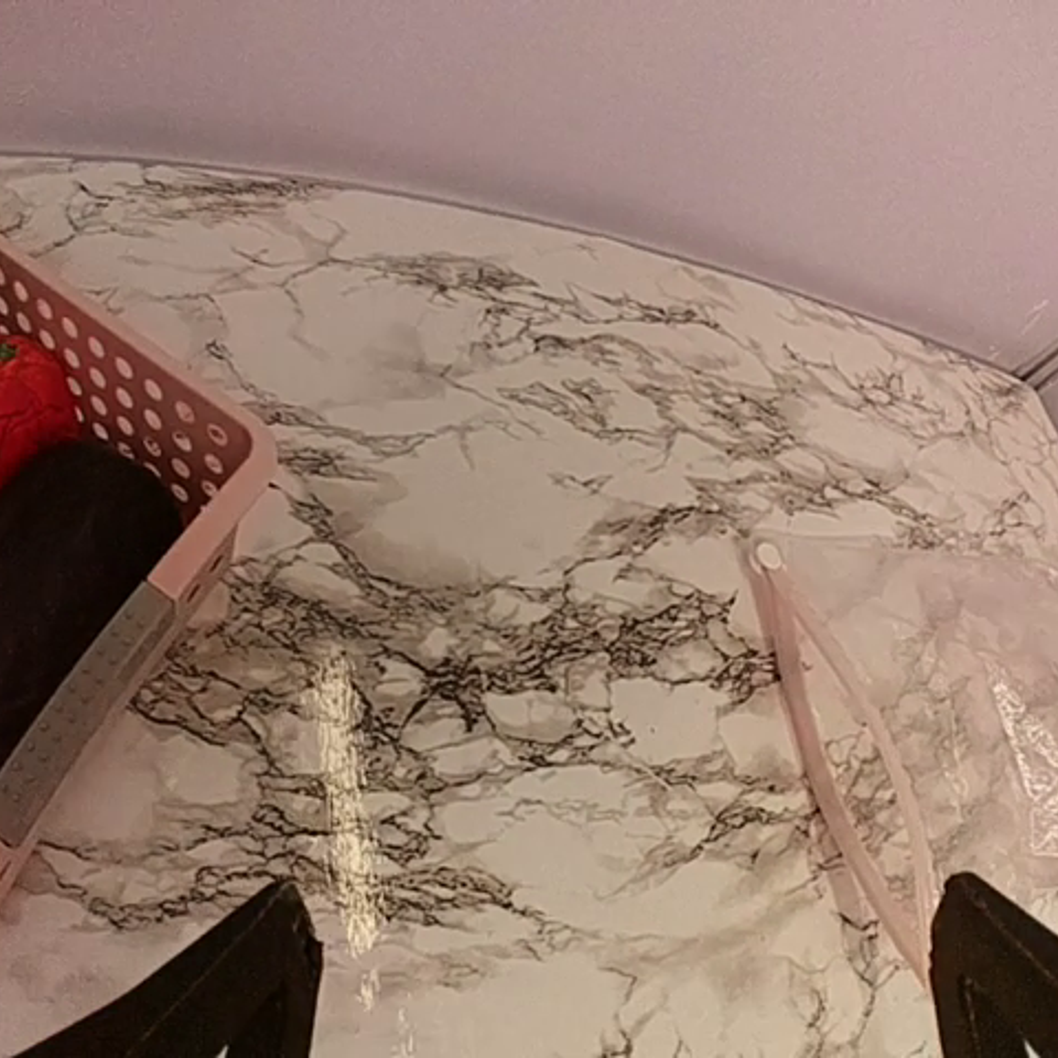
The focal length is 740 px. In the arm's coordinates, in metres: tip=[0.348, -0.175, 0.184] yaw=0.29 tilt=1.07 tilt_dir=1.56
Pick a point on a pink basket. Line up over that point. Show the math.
Pink basket: at (139, 402)
Where the gripper would land: (383, 941)
Gap right in the image ≈ -0.122 m
Gap up in the image ≈ 0.157 m
Image right, in the arm's axes = (cos(yaw), sin(yaw)) = (cos(0.29), sin(0.29)) = (0.958, 0.286)
Image up, in the arm's axes = (-sin(yaw), cos(yaw)) = (-0.286, 0.958)
Move = gap right · image right + gap up · image up = -0.122 · (0.958, 0.286) + 0.157 · (-0.286, 0.958) = (-0.162, 0.116) m
Target = tip + move = (0.348, -0.175) + (-0.162, 0.116) = (0.186, -0.059) m
Length of the move = √((-0.162)² + 0.116²) = 0.199 m
Lined up to begin with (within 0.02 m)? 0.199 ≥ 0.02, so no
